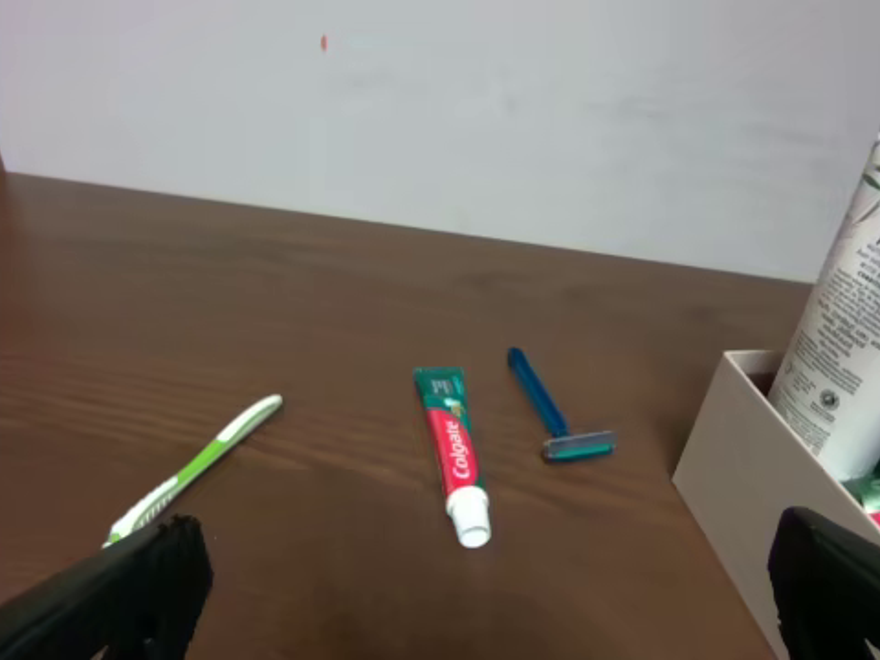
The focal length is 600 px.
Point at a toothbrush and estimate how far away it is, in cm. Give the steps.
Position in the image: (151, 505)
Edge pixels: (103, 547), (278, 396)
Size in the image = √((278 - 103)² + (547 - 396)²) = 231 px
Real size ≈ 11.8 cm
Depth = focal length · real size / size in the image = 600 · 11.8 / 231 = 30.6 cm
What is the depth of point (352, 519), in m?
0.303
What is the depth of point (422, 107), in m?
0.557
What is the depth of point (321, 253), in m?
0.553
